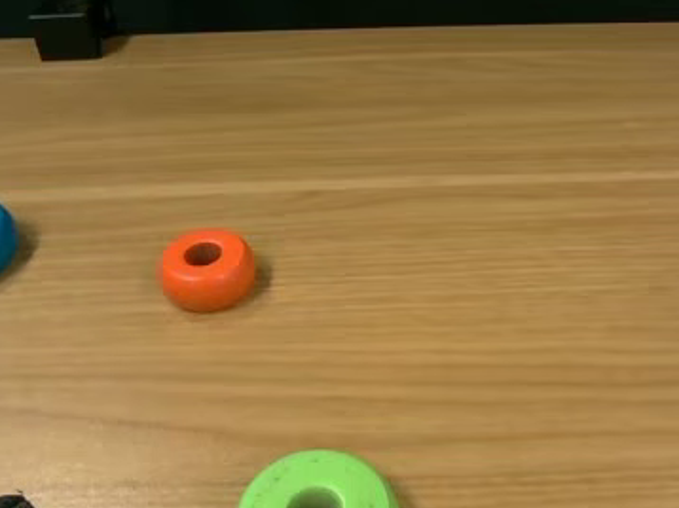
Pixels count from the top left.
### Quick one: depth of the spot at (148, 450)?
(A) 14.9 cm
(B) 8.0 cm
(C) 51.6 cm
(D) 27.7 cm
(D)

### Which is closer to the camera if you compare the spot at (509, 182) and the spot at (361, 300)?
(A) the spot at (361, 300)
(B) the spot at (509, 182)
(A)

### What distance separates the spot at (575, 235) from the camera?
(A) 36.3 cm
(B) 20.1 cm
(A)

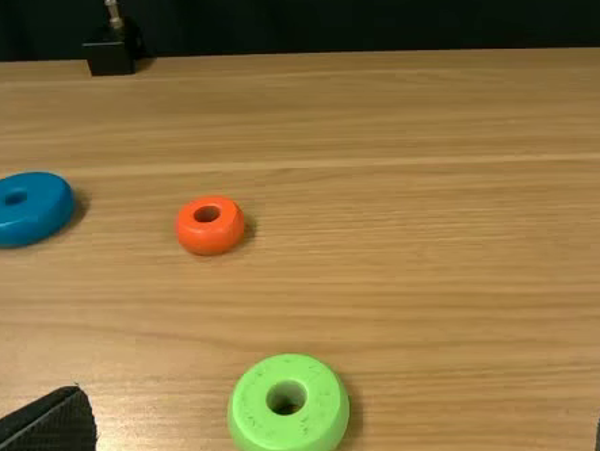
### Quick one: depth of the spot at (314, 206)?
(A) 13.2 cm
(B) 22.1 cm
(C) 7.8 cm
(D) 37.0 cm
(D)

### Which is closer to the camera if you compare the spot at (534, 268) and the spot at (137, 37)?
(A) the spot at (137, 37)
(B) the spot at (534, 268)
(B)

### What distance separates the spot at (287, 301) from the camera?
(A) 20.0 cm
(B) 45.4 cm
(C) 30.1 cm
(C)

